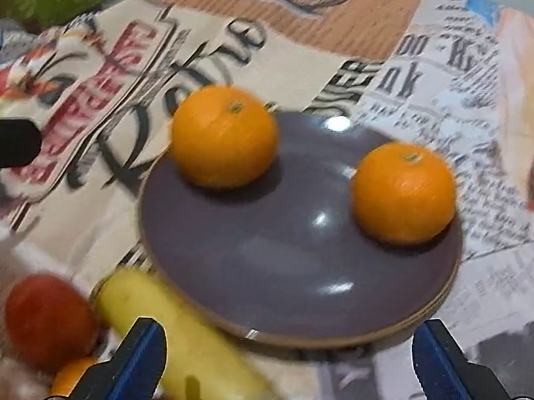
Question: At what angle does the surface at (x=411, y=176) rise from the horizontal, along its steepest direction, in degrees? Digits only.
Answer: 18

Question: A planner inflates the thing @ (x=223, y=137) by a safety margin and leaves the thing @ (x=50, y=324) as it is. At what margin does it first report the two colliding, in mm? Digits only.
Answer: 94

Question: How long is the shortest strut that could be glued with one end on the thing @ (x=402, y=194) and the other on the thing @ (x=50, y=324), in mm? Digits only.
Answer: 148

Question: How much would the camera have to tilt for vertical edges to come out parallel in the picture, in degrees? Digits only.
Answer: 47

